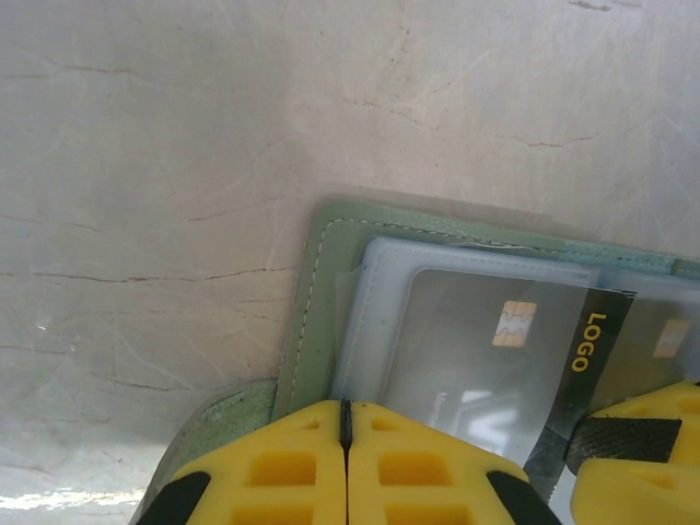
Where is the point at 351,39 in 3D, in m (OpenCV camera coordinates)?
(0.001, -0.039, 0.074)

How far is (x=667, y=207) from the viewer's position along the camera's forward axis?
4.33 inches

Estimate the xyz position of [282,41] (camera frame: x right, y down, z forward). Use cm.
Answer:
(-1.0, -3.7, 7.1)

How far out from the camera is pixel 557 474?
11.3 cm

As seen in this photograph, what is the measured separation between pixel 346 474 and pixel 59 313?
0.186ft

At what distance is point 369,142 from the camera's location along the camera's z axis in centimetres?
8.1

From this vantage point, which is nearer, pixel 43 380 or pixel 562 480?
pixel 43 380

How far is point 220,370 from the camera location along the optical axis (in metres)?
0.088

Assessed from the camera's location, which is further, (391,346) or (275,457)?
(391,346)

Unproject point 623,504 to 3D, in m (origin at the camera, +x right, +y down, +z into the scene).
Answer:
(0.054, 0.046, 0.082)

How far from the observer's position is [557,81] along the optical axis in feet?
0.290

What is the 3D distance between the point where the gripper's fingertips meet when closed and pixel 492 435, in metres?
0.038

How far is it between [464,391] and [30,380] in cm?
8.8

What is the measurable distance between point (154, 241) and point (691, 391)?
135 millimetres

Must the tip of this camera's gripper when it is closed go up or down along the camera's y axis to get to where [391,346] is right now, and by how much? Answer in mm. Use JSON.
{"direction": "up", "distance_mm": 18}

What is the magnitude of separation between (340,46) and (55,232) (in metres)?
0.058

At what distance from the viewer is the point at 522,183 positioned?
9.4 centimetres

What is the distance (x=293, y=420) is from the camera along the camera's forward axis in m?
0.079

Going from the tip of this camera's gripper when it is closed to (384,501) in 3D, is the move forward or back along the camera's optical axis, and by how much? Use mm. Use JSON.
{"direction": "back", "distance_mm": 37}

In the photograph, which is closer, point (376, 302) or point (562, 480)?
point (376, 302)

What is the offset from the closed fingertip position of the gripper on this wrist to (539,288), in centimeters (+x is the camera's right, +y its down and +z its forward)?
(4.3, -3.0, 0.2)

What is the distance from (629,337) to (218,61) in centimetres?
11.0

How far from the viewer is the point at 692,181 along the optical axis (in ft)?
0.359

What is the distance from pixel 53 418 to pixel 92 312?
2.4 centimetres

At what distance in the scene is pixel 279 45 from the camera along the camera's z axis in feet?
0.233

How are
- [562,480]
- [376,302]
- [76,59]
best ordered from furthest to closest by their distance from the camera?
1. [562,480]
2. [376,302]
3. [76,59]

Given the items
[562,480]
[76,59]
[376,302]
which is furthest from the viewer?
[562,480]
